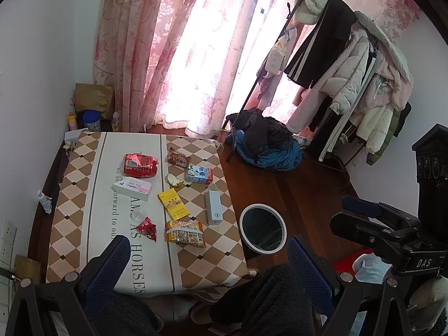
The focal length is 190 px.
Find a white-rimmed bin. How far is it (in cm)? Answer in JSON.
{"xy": [260, 214], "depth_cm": 92.6}
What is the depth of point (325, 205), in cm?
145.9
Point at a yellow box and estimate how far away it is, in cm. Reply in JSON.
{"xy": [172, 203], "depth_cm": 56.1}
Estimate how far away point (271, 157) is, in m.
1.35
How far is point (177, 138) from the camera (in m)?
0.76
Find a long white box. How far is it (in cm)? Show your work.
Pixel: (213, 207)
Edges: (212, 189), (216, 225)
Span in pixels = √((216 − 212)² + (225 − 189)²) = 36 px
True span ≈ 11.3 cm
Depth = focal length × true span ÷ span in pixels = 190 × 11.3 ÷ 36 = 59.6 cm
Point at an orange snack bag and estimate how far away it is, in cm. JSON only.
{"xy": [185, 233], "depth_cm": 49.3}
